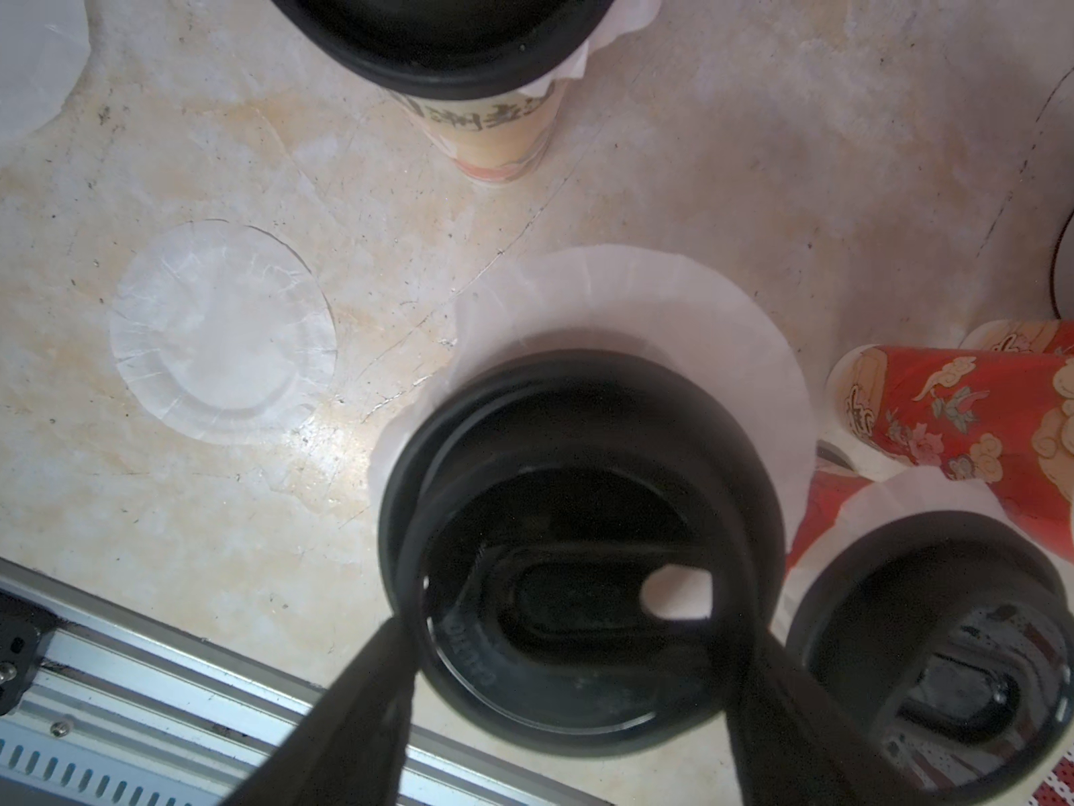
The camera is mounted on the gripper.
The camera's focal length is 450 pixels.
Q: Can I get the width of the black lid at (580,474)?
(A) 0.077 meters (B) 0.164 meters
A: A
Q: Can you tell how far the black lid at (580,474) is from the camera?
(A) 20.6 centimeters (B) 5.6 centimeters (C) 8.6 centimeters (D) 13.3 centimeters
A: C
